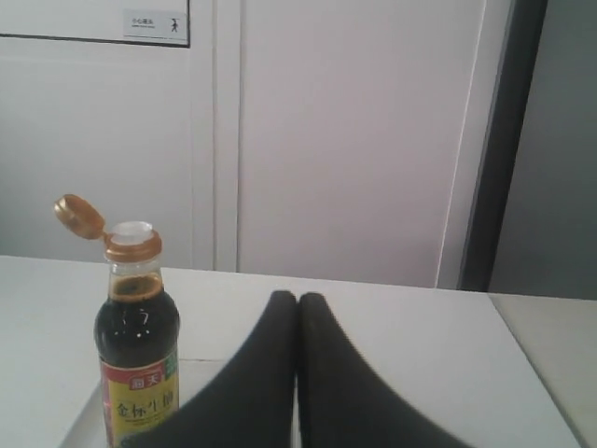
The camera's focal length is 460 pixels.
The lateral offset of the bottle from the gripper fingertips is 0.120 m left.
